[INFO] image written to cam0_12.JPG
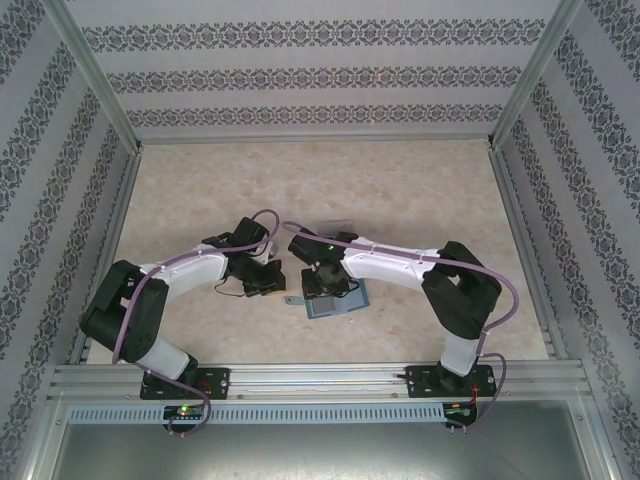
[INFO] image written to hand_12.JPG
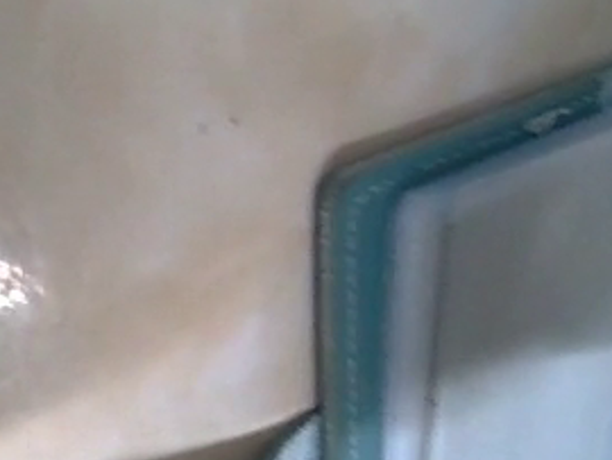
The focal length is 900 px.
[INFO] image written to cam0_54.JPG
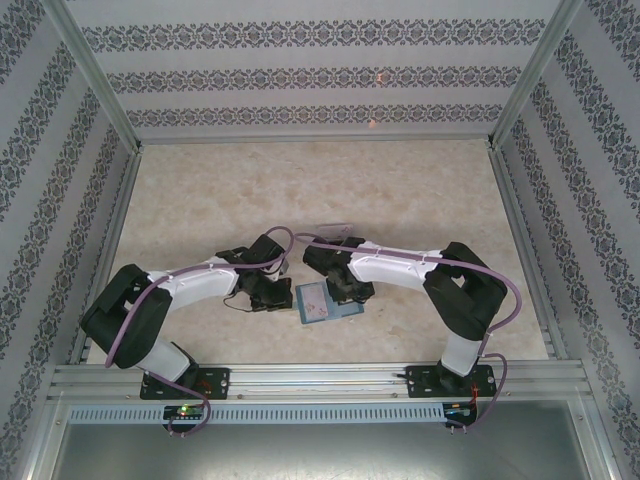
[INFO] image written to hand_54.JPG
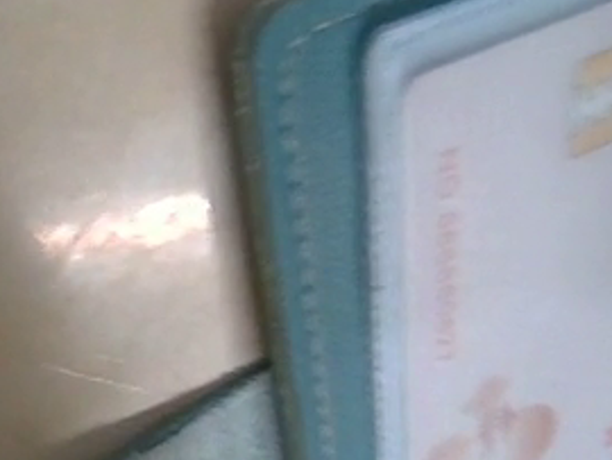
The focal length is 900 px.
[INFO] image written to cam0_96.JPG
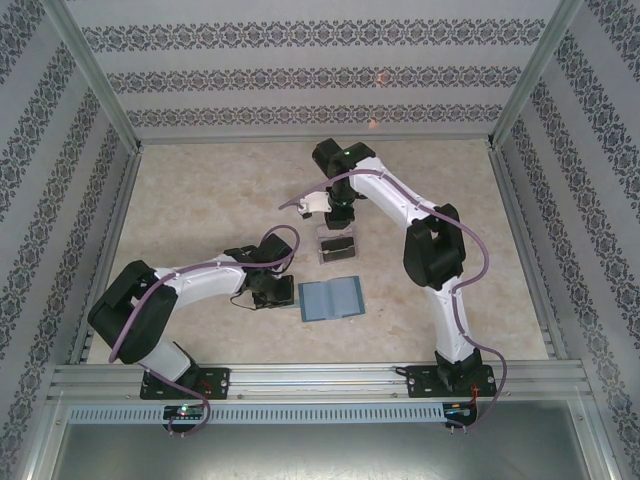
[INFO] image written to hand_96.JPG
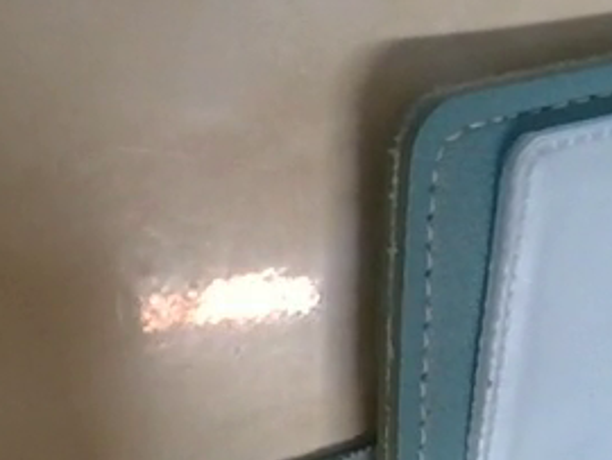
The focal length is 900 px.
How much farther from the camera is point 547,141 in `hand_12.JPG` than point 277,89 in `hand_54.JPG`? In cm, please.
6.3

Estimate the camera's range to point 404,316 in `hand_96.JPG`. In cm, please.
9.1

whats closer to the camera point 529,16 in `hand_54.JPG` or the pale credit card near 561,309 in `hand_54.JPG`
point 529,16 in `hand_54.JPG`

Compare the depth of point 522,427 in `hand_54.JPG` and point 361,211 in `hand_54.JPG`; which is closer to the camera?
point 361,211 in `hand_54.JPG`

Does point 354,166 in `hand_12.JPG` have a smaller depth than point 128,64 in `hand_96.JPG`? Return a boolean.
false

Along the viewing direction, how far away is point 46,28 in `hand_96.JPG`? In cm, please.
7.0

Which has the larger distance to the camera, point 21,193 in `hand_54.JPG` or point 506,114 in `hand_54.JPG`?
point 506,114 in `hand_54.JPG`

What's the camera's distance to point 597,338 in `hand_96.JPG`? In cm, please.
10.5

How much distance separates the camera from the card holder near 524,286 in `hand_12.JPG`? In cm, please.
15.2

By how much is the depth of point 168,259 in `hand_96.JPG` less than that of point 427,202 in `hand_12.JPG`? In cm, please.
4.5

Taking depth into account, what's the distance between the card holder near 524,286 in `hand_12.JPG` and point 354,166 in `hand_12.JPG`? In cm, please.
4.2

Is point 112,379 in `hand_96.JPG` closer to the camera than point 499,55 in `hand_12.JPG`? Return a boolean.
true

